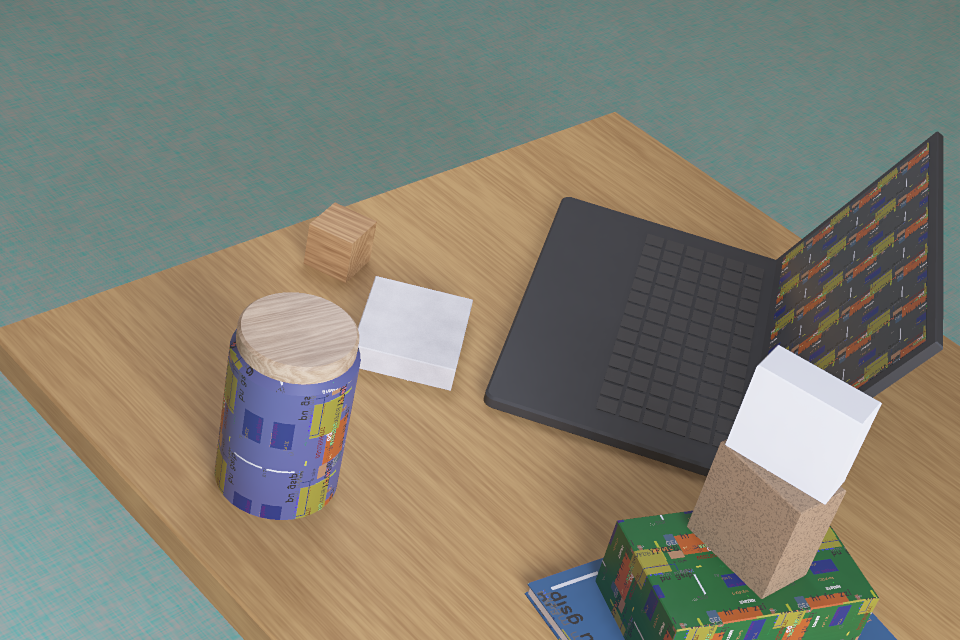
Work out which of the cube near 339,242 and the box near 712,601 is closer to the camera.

the box

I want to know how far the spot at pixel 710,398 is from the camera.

roughly 1.22 meters

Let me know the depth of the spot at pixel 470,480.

roughly 1.11 meters

